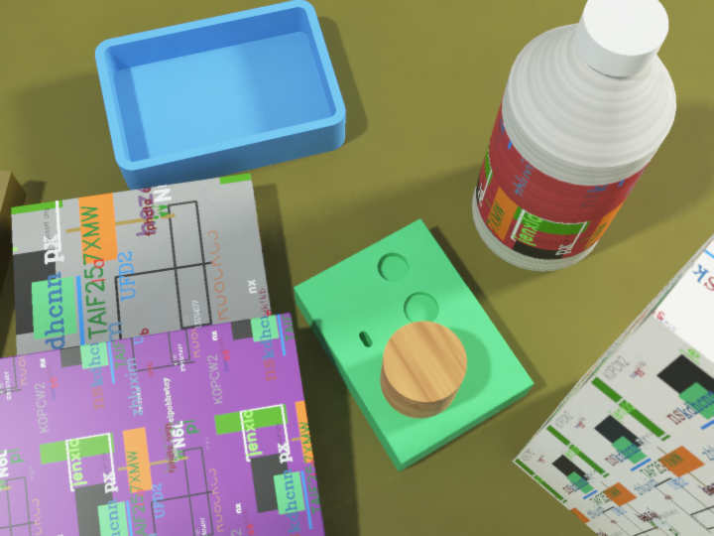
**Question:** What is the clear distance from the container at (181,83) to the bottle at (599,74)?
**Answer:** About 72 mm.

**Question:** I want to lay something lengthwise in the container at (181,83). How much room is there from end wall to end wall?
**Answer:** About 106 mm.

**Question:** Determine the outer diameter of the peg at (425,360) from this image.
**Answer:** About 35 mm.

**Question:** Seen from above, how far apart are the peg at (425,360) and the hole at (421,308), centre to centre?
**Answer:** About 34 mm.

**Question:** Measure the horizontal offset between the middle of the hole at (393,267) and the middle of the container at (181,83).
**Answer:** About 131 mm.

